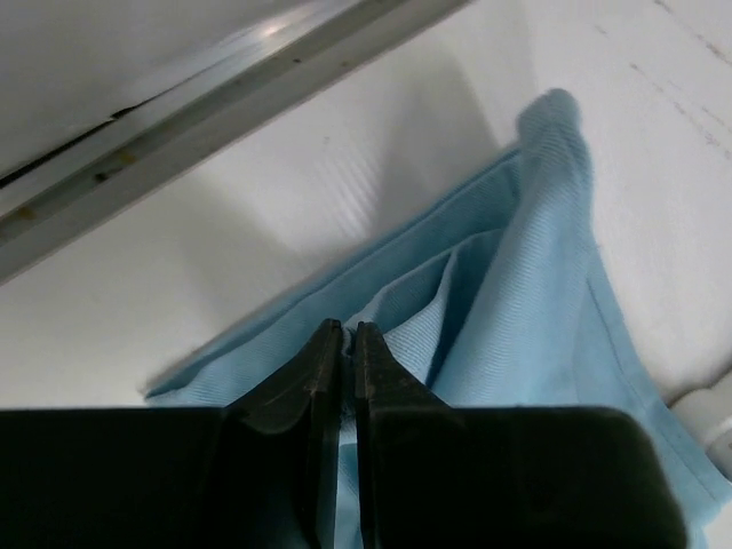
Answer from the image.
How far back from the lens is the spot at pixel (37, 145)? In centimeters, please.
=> Maybe 18.0 cm.
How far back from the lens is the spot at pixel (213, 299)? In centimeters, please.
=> Maybe 18.4 cm.
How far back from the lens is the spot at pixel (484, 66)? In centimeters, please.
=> Maybe 18.7 cm.
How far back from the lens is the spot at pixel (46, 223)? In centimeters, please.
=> Maybe 19.0 cm.
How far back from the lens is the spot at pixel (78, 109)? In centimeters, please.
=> Maybe 17.7 cm.
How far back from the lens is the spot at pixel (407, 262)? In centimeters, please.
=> Maybe 19.6 cm.
